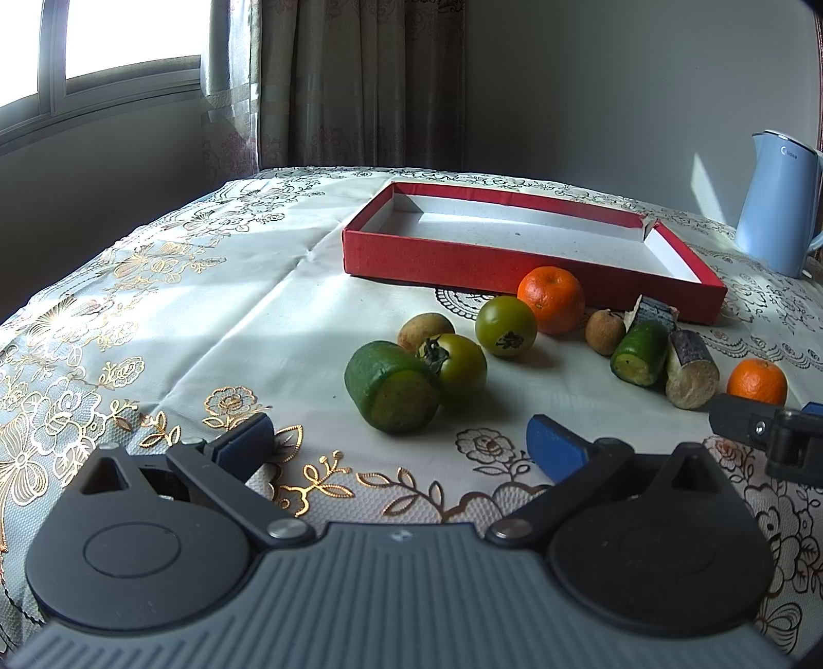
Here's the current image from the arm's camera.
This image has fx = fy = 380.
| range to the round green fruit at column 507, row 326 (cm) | 19.4 |
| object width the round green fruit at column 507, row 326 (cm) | 3.3 |
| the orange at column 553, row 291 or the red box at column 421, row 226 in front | orange |
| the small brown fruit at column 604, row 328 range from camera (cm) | 20.2 |
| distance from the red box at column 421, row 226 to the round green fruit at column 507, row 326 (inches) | 8.3 |
